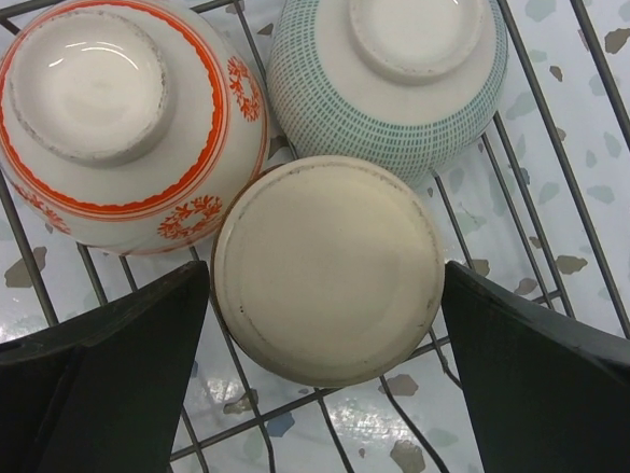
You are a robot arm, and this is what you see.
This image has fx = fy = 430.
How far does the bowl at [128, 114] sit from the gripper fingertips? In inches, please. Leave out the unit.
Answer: 3.2
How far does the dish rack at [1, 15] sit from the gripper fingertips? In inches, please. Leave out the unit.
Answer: 6.5
